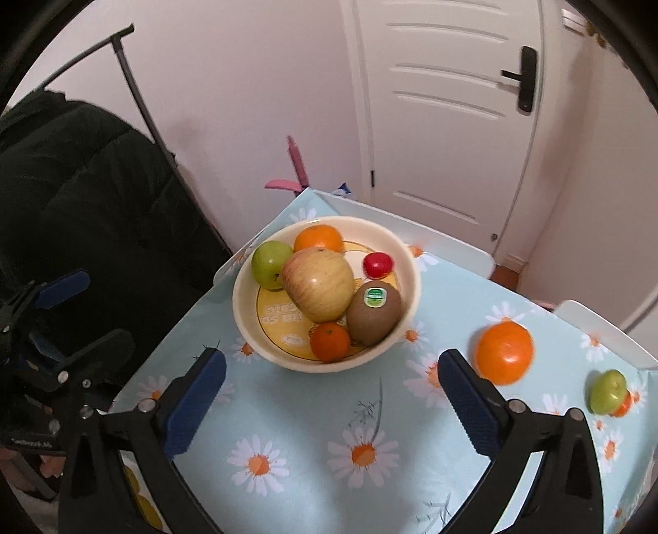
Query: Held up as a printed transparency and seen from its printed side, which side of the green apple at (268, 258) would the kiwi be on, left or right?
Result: Right
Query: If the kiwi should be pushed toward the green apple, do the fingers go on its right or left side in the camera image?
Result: Right
